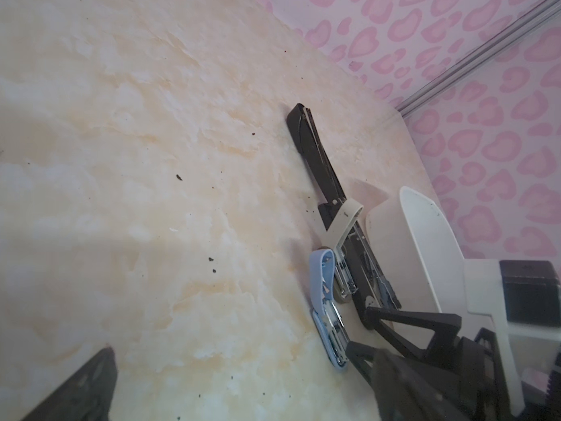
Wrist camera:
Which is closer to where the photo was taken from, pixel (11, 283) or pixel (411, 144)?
pixel (11, 283)
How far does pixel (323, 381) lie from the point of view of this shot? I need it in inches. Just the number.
10.2
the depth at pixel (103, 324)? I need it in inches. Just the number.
6.0
